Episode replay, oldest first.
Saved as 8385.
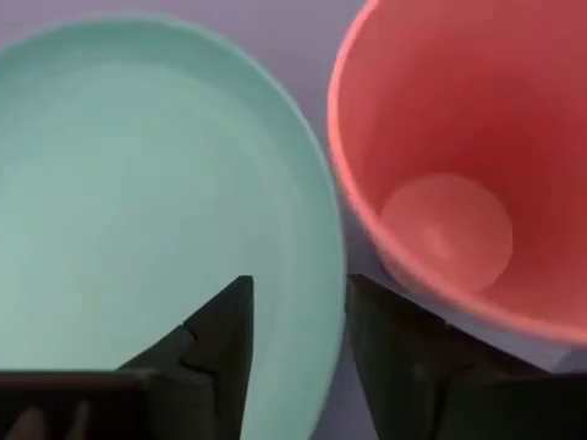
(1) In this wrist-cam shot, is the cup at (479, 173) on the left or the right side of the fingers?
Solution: Right
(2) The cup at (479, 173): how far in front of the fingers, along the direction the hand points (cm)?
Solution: ~5.6 centimetres
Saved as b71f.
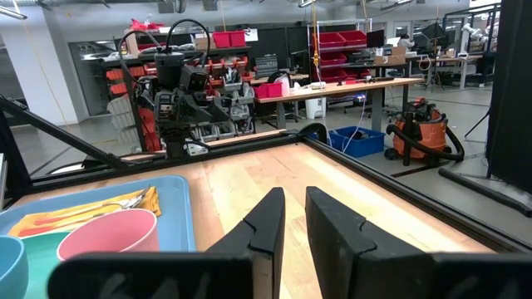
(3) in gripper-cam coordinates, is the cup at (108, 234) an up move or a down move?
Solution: Down
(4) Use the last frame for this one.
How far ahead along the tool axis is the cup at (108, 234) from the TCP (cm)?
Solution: ~12.7 centimetres
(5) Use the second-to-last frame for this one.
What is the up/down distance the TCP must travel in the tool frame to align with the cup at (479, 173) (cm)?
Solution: 1.9 centimetres up
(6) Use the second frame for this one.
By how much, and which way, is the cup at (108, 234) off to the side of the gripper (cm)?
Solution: 17.1 centimetres to the left
